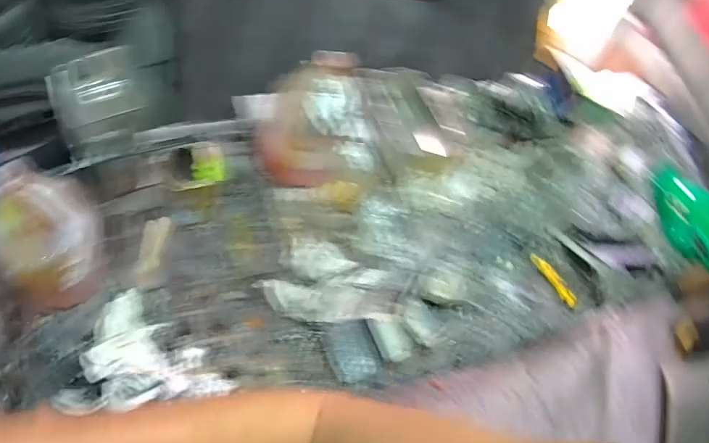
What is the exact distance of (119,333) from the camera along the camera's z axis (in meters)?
0.584

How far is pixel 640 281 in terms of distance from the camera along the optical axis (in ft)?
3.483

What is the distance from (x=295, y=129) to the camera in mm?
718

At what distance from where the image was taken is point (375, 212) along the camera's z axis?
931mm

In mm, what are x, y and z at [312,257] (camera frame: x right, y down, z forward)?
(-77, 66, 810)

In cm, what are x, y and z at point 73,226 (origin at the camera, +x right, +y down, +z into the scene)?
(-38.2, 0.1, 52.3)

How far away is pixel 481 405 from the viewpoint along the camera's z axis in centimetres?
162.2

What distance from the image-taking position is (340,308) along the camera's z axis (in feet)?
2.527

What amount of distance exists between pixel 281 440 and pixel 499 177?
95.2 cm

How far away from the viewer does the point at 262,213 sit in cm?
86.1

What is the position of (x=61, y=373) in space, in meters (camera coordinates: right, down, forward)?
(-0.453, 0.240, 0.558)

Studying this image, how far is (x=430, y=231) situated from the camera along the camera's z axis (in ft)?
3.117

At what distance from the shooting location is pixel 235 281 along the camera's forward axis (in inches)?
30.06
